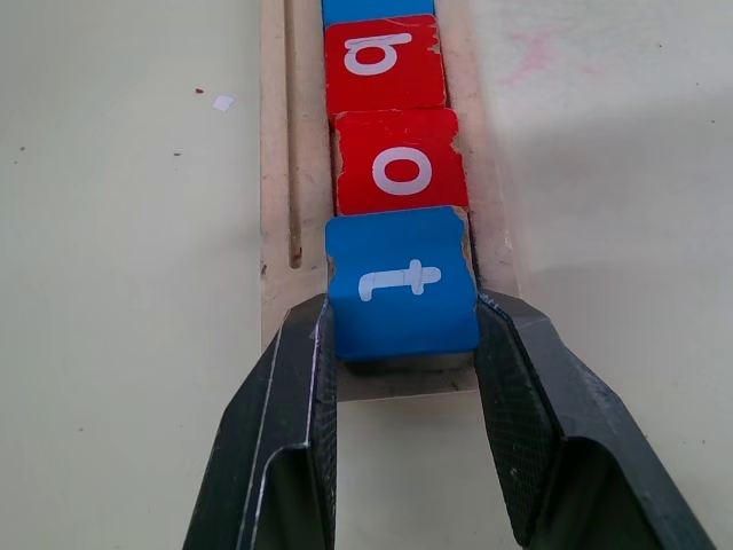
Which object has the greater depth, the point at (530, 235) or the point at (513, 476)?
the point at (530, 235)
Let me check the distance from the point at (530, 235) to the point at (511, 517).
6.7 centimetres
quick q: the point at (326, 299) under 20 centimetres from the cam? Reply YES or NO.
YES
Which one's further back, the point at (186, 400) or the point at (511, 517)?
the point at (186, 400)
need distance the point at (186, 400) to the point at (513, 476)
7.6 centimetres
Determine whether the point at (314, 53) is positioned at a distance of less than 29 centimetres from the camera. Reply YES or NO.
YES
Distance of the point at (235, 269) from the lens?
11.6 centimetres
